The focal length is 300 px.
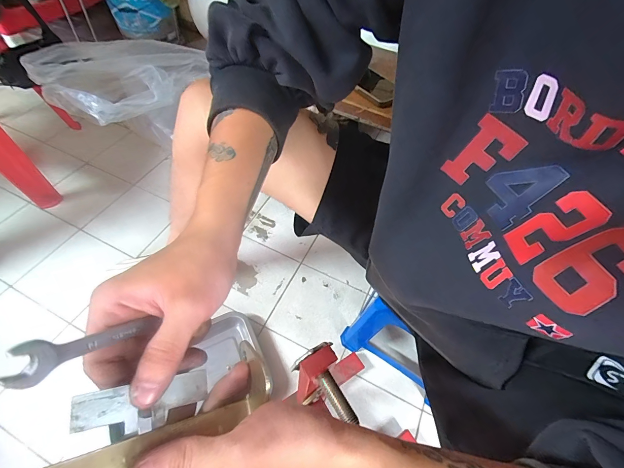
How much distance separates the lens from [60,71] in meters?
0.82

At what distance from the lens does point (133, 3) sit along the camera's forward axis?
1.46 meters

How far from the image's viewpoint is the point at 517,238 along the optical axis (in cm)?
22.1

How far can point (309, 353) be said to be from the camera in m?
0.34

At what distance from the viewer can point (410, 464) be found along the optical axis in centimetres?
16.4

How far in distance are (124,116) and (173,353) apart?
3.027 feet

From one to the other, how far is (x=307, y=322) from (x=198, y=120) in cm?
54.3

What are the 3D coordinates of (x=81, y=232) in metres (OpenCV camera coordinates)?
(-0.689, -0.005, 0.906)

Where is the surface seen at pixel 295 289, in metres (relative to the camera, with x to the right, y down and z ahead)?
(-0.046, 0.149, 0.819)

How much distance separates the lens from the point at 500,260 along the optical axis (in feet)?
0.72

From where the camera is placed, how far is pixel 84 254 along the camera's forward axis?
861mm

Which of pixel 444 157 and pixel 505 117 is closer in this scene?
pixel 505 117

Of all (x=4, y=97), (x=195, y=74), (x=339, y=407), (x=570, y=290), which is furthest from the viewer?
(x=4, y=97)

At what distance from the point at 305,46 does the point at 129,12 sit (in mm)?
1722

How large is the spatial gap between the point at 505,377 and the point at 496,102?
0.27m

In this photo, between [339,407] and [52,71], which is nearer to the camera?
[339,407]

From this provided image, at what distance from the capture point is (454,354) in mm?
339

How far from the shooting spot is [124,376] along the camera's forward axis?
0.596 feet

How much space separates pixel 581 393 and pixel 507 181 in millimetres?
213

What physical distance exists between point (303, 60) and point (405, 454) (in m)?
0.30

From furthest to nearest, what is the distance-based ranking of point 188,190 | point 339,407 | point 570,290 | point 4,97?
1. point 4,97
2. point 188,190
3. point 339,407
4. point 570,290

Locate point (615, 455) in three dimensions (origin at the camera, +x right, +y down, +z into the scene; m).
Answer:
(0.174, 0.127, 0.174)

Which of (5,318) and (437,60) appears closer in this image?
(437,60)
